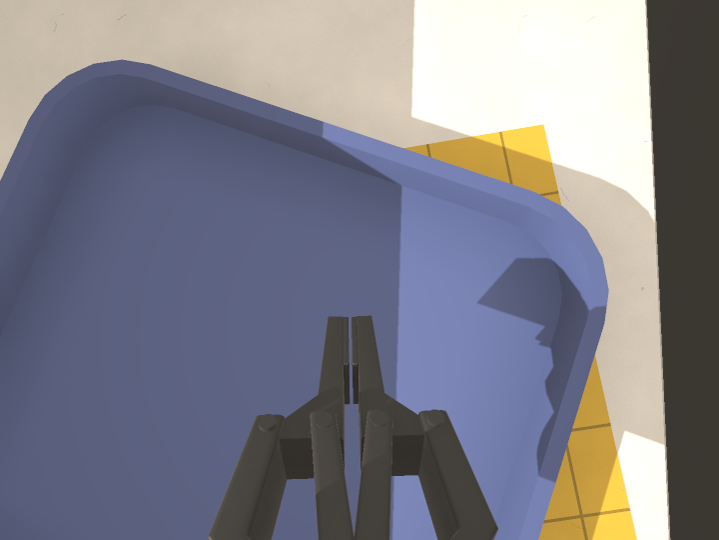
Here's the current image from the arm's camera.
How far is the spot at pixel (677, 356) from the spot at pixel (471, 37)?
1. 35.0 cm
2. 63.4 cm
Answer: 2. 63.4 cm
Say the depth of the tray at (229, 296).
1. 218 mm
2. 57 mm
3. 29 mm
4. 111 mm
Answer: 1. 218 mm
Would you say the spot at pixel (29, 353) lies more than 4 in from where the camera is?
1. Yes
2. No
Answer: 1. Yes
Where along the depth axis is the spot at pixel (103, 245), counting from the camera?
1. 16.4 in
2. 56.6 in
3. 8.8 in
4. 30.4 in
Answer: 3. 8.8 in
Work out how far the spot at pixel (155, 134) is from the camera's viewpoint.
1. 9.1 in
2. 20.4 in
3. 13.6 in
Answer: 1. 9.1 in
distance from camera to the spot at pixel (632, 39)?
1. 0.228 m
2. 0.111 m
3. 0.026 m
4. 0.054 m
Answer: 1. 0.228 m
